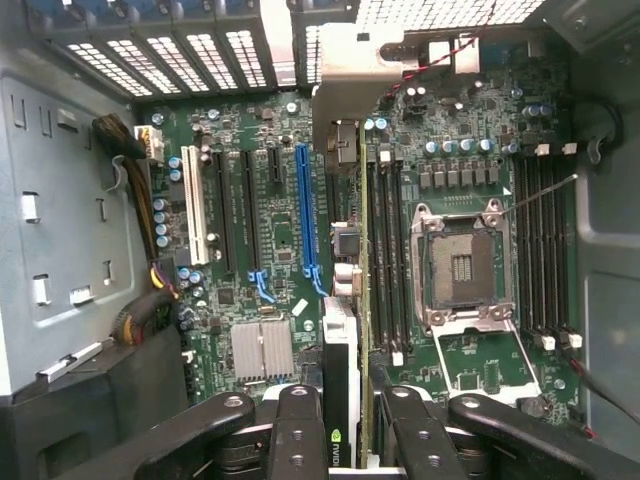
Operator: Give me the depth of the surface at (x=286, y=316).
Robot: It's roughly 0.303 m from the lens.
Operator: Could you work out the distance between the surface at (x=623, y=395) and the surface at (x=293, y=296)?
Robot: The distance is about 0.242 m.
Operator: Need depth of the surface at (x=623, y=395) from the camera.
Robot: It's about 0.270 m away.
